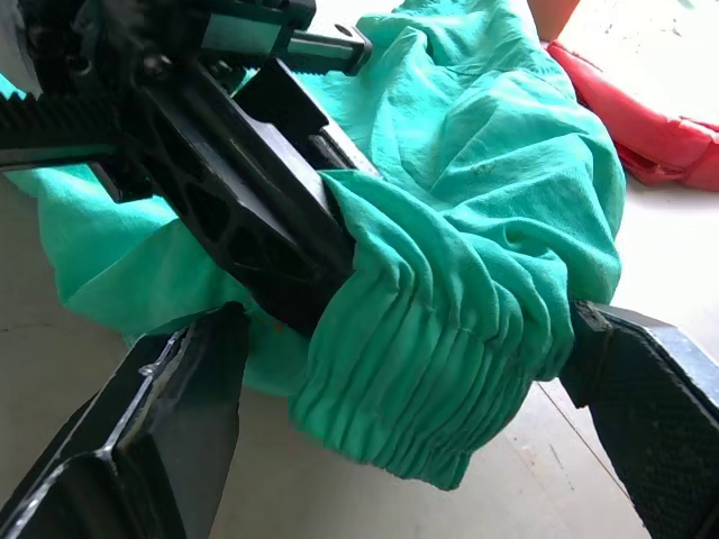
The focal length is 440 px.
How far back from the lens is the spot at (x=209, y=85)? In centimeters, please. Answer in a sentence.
The estimated depth of the spot at (x=209, y=85) from the camera is 8.6 cm.
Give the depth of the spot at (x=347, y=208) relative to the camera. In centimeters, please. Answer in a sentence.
From where the picture was taken, the spot at (x=347, y=208) is about 7.4 cm away.
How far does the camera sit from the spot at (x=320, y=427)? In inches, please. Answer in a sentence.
From where the picture was taken, the spot at (x=320, y=427) is about 3.4 in away.
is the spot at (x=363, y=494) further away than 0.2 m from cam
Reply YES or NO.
NO
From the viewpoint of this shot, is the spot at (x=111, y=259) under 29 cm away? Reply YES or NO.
YES
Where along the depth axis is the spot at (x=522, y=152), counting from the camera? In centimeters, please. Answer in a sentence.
Along the camera's viewing axis, the spot at (x=522, y=152) is 12.1 cm out.
